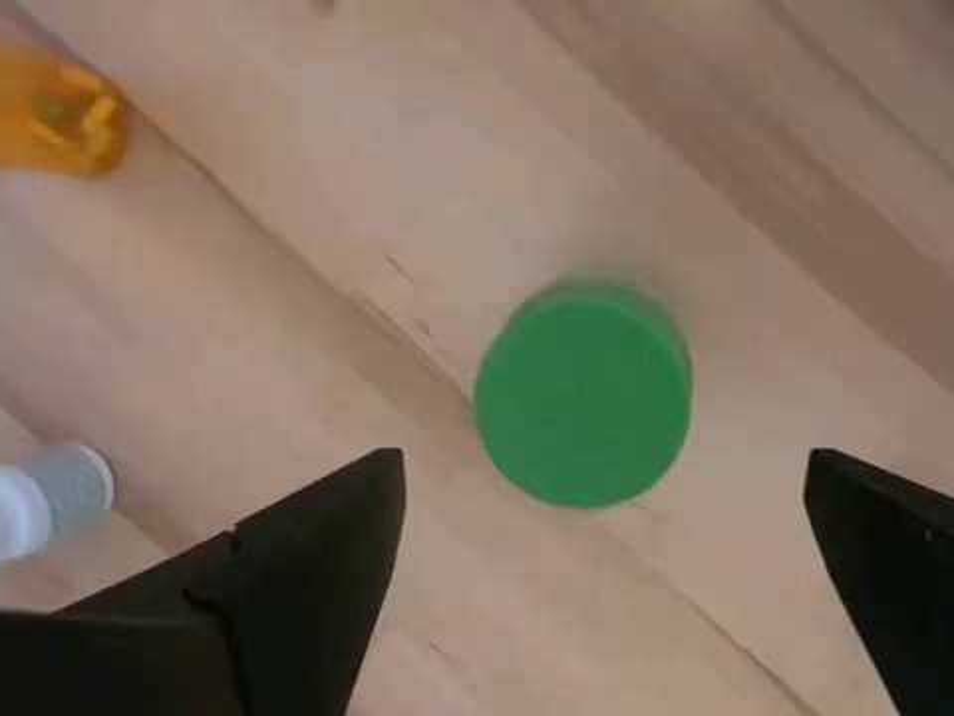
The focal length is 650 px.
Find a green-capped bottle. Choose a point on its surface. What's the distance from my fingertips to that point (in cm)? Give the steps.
Where the fingertips would meet: pixel (615, 473), depth: about 10.9 cm
Green-capped bottle: pixel (583, 394), depth: about 12.9 cm
Ahead = object depth - fingertip depth = 12.9 - 10.9 = 2.0 cm
Right of the fingertips: about -0.5 cm
Down from the fingertips: about -1.2 cm
Straight-line distance = sqrt(ahead^2 + right^2 + down^2) = sqrt(2.0^2 + (-0.5)^2 + (-1.2)^2) = 2.4 cm
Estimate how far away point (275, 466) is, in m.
0.252
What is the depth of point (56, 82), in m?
0.213
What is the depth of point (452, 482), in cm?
24.1
